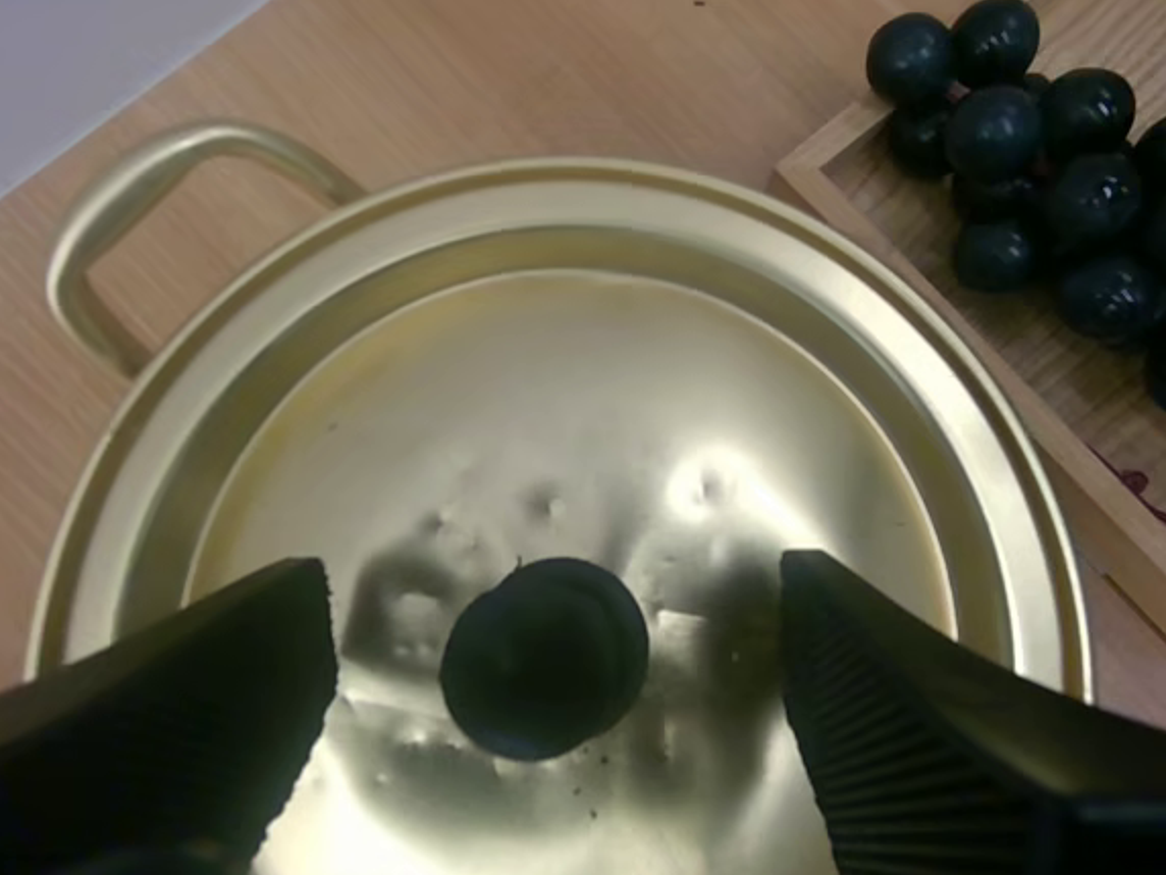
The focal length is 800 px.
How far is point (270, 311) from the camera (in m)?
0.14
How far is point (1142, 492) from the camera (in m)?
0.19
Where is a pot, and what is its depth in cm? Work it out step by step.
Position in the image: (628, 368)
Edges: (74, 497), (1072, 551)
Span in pixels = √((1072 − 74)² + (551 − 497)²) = 999 px
True span ≈ 16.5 cm
Distance from the camera = focal length × true span ÷ span in pixels = 800 × 16.5 ÷ 999 = 13.2 cm
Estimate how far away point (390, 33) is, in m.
0.23
